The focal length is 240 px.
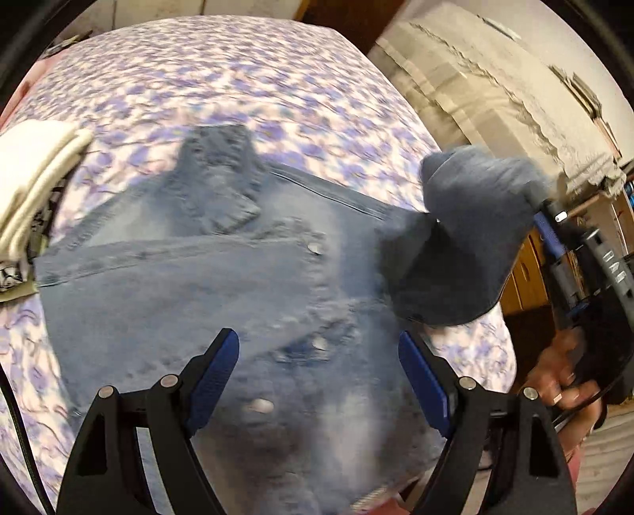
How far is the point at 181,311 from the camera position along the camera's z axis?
0.249 meters

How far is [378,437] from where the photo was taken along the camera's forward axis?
277 millimetres

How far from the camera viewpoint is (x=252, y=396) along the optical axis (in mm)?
246

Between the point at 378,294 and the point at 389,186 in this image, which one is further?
the point at 389,186

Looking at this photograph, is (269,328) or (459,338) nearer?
(269,328)

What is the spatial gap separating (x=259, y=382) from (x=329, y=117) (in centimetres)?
51.7

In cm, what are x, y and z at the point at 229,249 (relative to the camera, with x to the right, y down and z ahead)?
(-11.0, -2.4, 29.6)

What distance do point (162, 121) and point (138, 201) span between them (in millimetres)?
183

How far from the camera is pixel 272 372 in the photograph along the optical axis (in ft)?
0.869

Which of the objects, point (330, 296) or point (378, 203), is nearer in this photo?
point (330, 296)

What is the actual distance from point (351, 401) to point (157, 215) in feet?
1.169

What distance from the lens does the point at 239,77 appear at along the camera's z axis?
432 millimetres

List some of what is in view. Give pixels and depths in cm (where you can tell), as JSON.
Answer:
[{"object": "denim jacket", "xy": [206, 285], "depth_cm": 27.0}, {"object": "folded cream garment", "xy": [36, 174]}]

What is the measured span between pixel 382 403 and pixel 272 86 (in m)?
0.666

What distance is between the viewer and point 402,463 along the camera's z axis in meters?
0.271

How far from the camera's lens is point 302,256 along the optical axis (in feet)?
1.094

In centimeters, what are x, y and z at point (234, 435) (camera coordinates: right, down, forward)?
(-9.3, 19.0, 22.1)

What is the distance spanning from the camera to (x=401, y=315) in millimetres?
352
